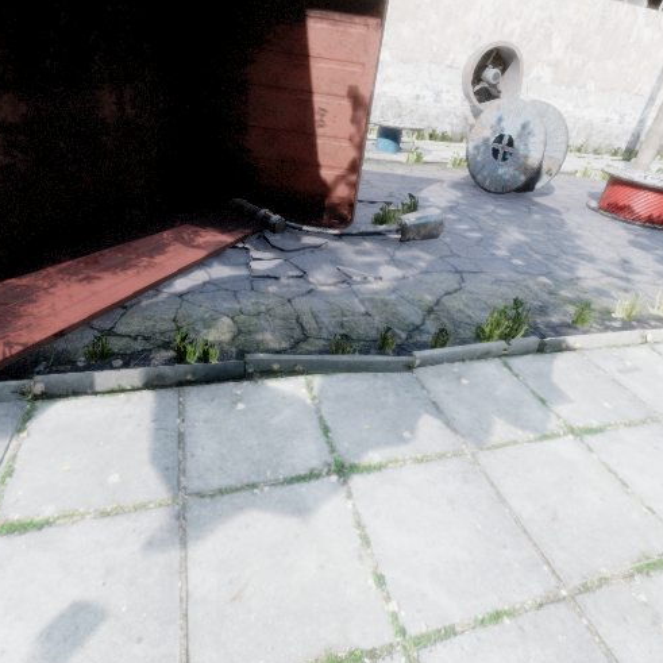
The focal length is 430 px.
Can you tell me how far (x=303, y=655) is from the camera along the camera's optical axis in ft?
6.91

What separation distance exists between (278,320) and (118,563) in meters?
2.52

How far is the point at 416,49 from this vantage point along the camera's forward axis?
46.0 ft

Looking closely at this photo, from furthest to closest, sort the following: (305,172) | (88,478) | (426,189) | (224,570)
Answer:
(426,189), (305,172), (88,478), (224,570)

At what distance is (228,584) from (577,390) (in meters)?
3.39

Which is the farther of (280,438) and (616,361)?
(616,361)

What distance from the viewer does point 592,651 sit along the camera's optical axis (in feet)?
7.50

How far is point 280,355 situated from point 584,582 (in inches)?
98.2

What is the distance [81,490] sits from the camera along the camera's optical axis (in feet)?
8.60

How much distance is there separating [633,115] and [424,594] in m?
22.7

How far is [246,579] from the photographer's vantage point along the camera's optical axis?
2.34 metres

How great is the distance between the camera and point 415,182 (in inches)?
400

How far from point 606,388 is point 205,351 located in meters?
3.72

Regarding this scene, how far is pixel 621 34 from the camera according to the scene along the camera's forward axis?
15.8m

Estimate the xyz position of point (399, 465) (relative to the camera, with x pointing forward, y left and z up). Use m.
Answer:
(3.08, -0.47, -0.92)

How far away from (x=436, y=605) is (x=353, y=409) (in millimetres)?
1426

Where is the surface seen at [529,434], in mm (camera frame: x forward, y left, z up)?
(3509, -1574, -799)

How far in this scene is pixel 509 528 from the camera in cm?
279

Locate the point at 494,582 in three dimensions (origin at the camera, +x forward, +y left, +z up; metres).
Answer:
(2.50, -0.90, -1.37)

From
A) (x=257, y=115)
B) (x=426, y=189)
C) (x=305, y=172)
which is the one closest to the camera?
(x=257, y=115)

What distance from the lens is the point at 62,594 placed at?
2175 millimetres

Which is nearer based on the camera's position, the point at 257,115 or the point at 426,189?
the point at 257,115

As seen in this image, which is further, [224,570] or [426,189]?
[426,189]
